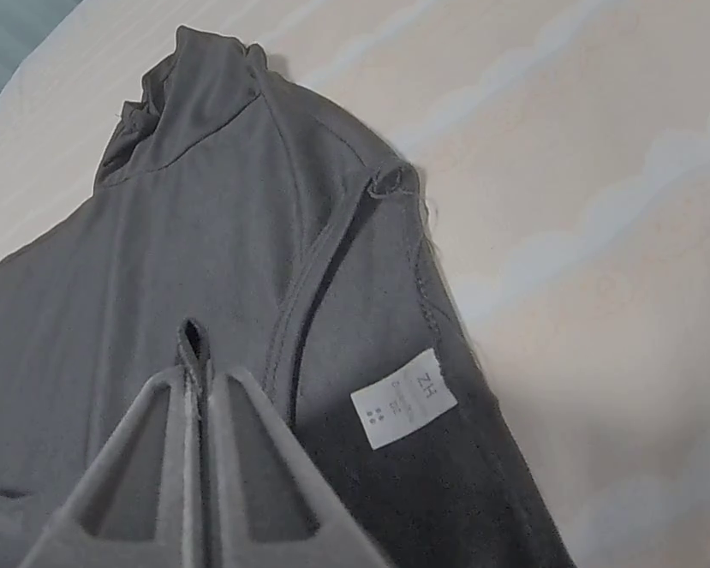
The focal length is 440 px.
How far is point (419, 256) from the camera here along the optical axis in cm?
17.2

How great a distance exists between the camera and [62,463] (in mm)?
203

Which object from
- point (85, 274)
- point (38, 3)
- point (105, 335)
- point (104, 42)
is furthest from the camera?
point (38, 3)

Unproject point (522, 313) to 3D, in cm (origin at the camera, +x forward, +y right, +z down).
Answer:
(15.0, 5.3, 1.1)

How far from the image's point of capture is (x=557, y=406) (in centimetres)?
13.6

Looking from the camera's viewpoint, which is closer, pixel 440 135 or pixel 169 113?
pixel 440 135

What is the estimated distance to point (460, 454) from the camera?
138 millimetres

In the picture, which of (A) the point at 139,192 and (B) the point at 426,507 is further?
(A) the point at 139,192

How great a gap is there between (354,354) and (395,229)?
1.95 inches

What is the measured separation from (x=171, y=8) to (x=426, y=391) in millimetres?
526

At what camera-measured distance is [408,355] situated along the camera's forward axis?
0.524 feet

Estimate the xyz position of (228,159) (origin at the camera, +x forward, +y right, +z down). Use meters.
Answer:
(0.245, -0.072, -0.071)

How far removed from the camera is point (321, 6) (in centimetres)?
26.9

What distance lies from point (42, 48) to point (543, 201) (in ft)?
4.750

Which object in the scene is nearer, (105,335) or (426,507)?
(426,507)

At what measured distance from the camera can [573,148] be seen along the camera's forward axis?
6.23 inches

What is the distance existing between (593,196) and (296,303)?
0.377ft

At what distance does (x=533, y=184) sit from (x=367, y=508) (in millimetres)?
118

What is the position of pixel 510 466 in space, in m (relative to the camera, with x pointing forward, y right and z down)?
(0.133, 0.045, 0.052)

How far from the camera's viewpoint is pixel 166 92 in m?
0.314

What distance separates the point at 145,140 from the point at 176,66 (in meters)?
0.071

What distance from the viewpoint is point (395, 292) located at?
0.172m

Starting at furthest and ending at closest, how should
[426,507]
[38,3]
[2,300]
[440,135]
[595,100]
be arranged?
[38,3], [2,300], [440,135], [595,100], [426,507]
